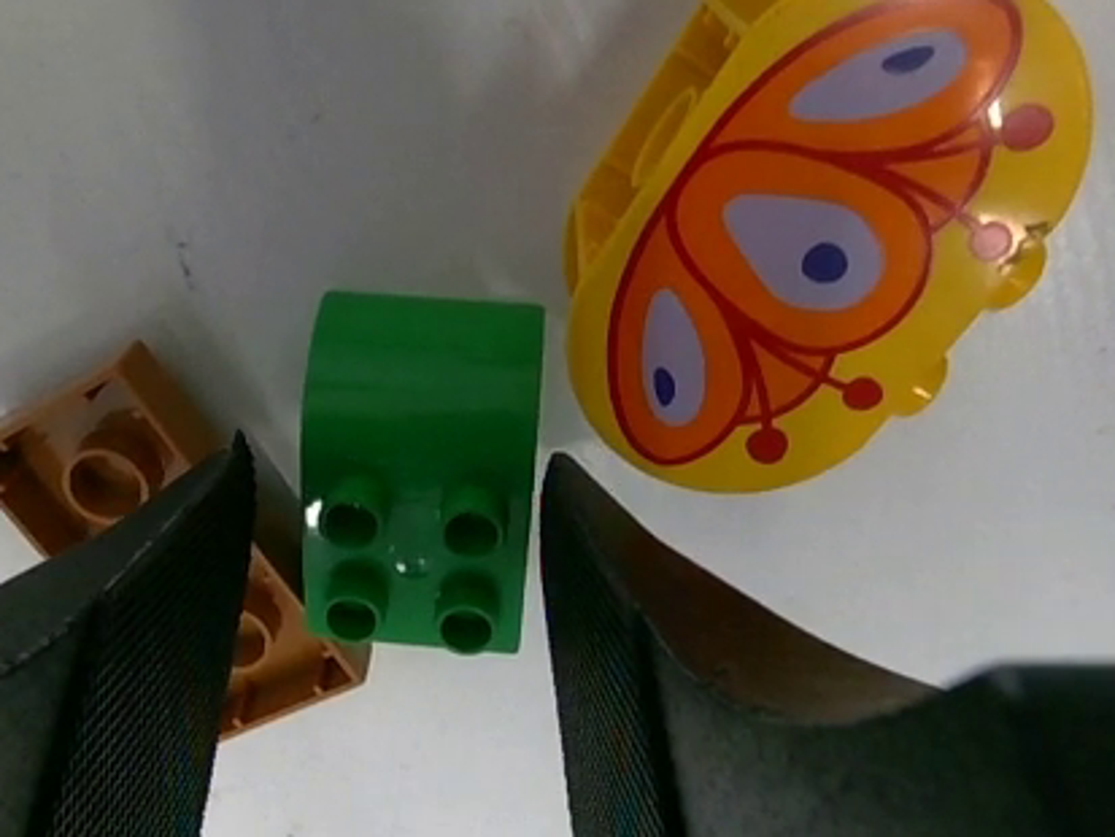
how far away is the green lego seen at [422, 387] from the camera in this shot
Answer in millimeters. approximately 142 mm
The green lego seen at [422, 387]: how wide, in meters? approximately 0.030 m
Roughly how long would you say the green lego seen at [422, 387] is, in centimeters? approximately 4.8 cm
